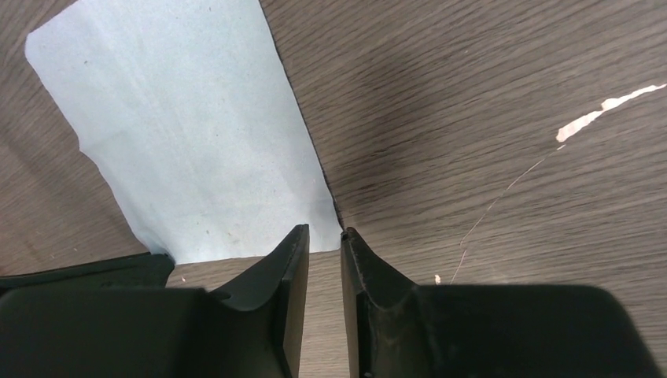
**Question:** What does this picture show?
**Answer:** A dark gripper is closed near the corner of a pale folded cloth lying on a wood-grain surface.

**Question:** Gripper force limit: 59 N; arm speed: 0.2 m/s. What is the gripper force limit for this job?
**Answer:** The gripper force limit is 59 N.

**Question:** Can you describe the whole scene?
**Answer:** A pale, folded cloth lies on a brownish-grey wood-grain surface, with its lower corner by the tips of a dark gripper. To the right, the surface has a pale chipped patch and some thin scratches. Another dark object pokes in from the left edge.

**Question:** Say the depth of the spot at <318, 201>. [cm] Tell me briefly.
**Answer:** Roughly 15.6cm from the viewpoint.

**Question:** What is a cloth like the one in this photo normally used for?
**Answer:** It is normally used for wiping or drying things.

